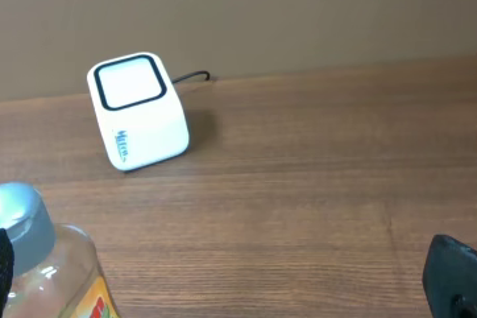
Does the white scanner stretch wider than 6 inches? No
Depth estimate for the silver cap, please. (Unit: inches) Answer in a sentence. The depth of the silver cap is 6.3 inches.
Which is the closer of the two, the bottle or the white scanner? Answer in a sentence. In this photo, of the bottle and the white scanner, the one closer to the camera is the bottle.
